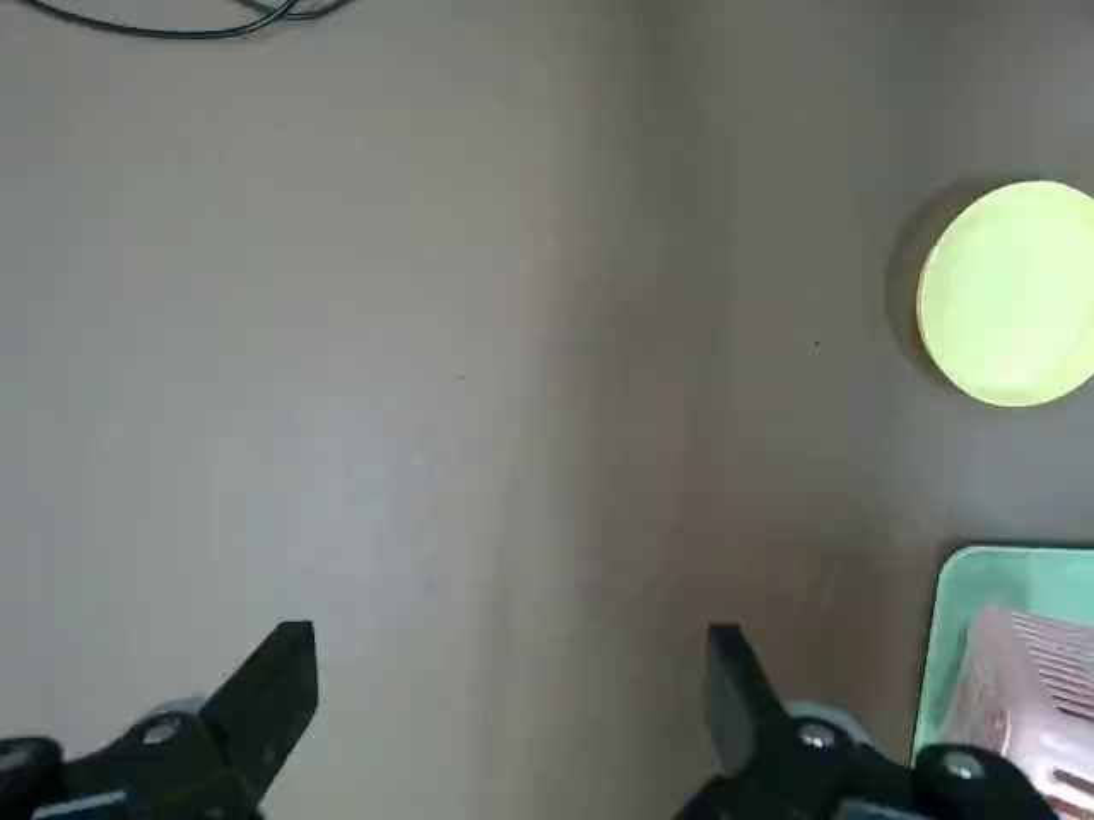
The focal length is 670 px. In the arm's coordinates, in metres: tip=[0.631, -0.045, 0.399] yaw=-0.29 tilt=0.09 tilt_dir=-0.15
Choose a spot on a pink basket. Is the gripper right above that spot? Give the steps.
Pink basket: pixel (1023, 691)
Spot straight below the gripper: (506, 425)
Error right in the image ≈ 0.330 m
Error up in the image ≈ -0.156 m
Image right, in the arm's axes = (cos(yaw), sin(yaw)) = (cos(-0.29), sin(-0.29)) = (0.958, -0.286)
Image up, in the arm's axes = (-sin(yaw), cos(yaw)) = (0.286, 0.958)
Move = error right * image right + error up * image up = 0.330 * (0.958, -0.286) + (-0.156) * (0.286, 0.958) = (0.272, -0.244) m
New position = tip + move = (0.631, -0.045) + (0.272, -0.244) = (0.903, -0.289) m
Distance to move = sqrt(0.272^2 + (-0.244)^2) = 0.365 m
Lined up (within 0.02 m)? 0.365 >= 0.02, so no
